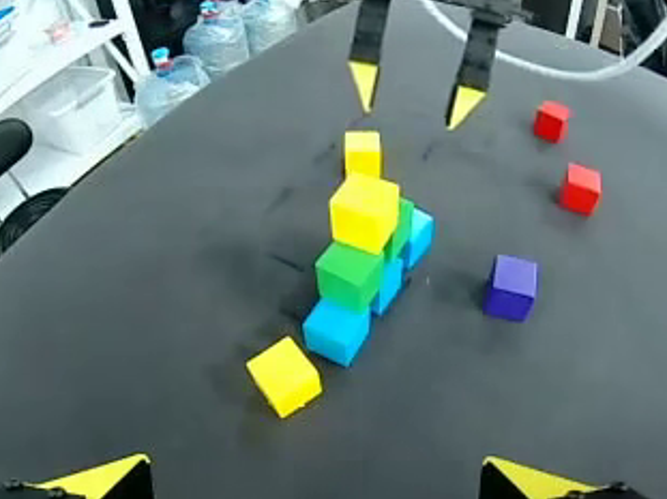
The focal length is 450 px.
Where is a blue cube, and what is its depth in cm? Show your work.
Location: (333, 330)
Edge pixels: (308, 318), (363, 342)
Size in pixels = √((363 − 308)² + (342 − 318)²) = 60 px
Actual size ≈ 3.6 cm
Depth = focal length × actual size ÷ size in pixels = 450 × 3.6 ÷ 60 = 27.0 cm
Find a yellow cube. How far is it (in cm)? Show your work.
Location: (286, 375)
Edge pixels: (268, 350), (304, 403)
Size in pixels = √((304 − 268)² + (403 − 350)²) = 64 px
Actual size ≈ 3.7 cm
Depth = focal length × actual size ÷ size in pixels = 450 × 3.7 ÷ 64 = 26.0 cm
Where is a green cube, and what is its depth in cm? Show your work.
Location: (348, 273)
Edge pixels: (337, 303), (355, 250)
Size in pixels = √((355 − 337)² + (303 − 250)²) = 56 px
Actual size ≈ 3.2 cm
Depth = focal length × actual size ÷ size in pixels = 450 × 3.2 ÷ 56 = 25.7 cm
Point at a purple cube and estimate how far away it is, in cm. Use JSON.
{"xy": [511, 294], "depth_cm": 27.2}
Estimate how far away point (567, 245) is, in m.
0.325
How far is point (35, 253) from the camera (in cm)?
37.2
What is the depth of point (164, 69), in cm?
135.3
